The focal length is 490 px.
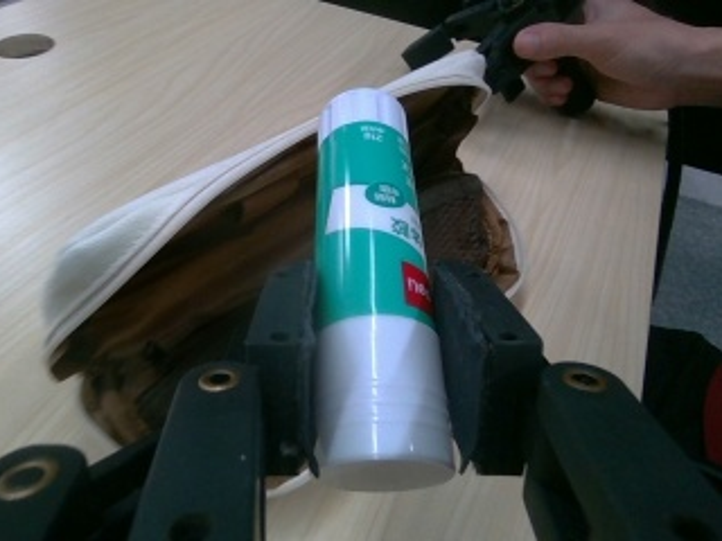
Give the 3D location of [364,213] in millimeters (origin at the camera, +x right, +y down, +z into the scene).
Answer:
(1, -14, 118)

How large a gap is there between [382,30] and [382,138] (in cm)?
39.8

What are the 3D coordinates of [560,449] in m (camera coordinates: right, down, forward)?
(0.026, 0.024, 0.066)

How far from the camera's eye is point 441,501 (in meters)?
0.195

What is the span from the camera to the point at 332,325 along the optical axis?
0.309ft

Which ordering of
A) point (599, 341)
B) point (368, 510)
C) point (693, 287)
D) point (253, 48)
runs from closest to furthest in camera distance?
point (368, 510)
point (599, 341)
point (253, 48)
point (693, 287)

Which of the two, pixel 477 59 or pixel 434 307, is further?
pixel 477 59

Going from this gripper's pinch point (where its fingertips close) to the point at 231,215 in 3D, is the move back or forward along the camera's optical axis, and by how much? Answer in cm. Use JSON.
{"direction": "forward", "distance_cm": 5.8}

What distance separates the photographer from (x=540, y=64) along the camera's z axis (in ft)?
1.213

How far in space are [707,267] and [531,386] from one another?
143.2 centimetres

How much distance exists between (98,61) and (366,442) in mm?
439

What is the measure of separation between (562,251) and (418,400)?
0.248 meters

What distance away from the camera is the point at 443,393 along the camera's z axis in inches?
3.56

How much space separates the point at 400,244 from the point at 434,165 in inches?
7.73

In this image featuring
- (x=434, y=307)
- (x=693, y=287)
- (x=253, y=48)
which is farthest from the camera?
(x=693, y=287)

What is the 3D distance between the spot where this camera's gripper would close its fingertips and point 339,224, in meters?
0.020

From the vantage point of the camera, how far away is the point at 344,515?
18.7 centimetres

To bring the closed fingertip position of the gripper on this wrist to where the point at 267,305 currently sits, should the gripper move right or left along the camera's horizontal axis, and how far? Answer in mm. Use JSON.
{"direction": "left", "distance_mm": 18}

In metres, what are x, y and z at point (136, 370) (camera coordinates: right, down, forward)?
(-0.081, 0.036, 0.172)

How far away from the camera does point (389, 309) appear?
3.71 inches

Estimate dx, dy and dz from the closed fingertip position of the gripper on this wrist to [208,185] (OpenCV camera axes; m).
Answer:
(-0.048, -0.033, 0.031)

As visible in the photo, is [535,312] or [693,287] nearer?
[535,312]

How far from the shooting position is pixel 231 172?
0.151m

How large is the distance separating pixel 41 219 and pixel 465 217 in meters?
0.241

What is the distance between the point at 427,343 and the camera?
94 mm

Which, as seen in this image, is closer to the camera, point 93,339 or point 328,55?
point 93,339

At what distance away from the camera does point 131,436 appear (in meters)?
0.164
